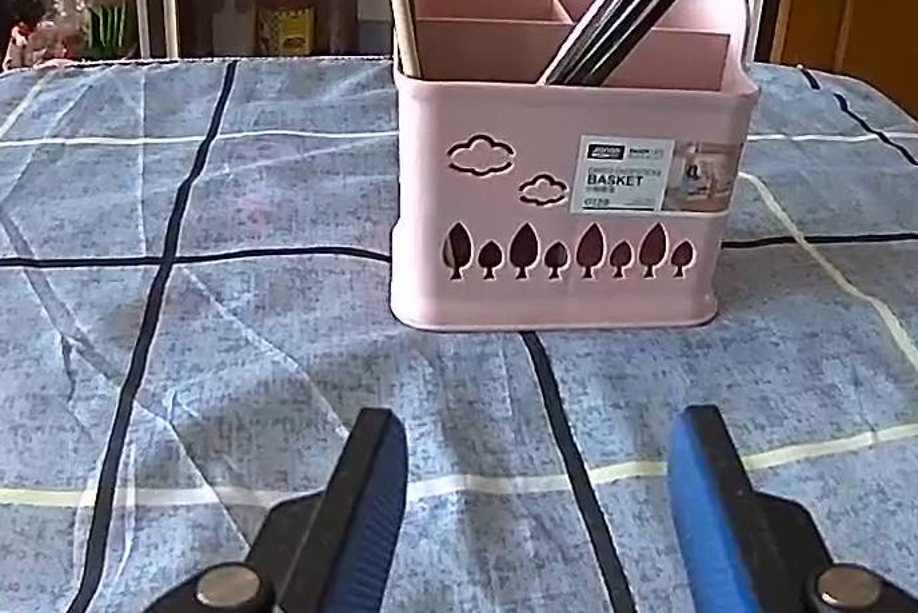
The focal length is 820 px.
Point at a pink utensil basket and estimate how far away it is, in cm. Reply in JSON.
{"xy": [541, 206], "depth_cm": 32.8}
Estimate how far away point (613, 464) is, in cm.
27.5
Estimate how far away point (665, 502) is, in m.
0.259
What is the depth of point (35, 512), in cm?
22.1
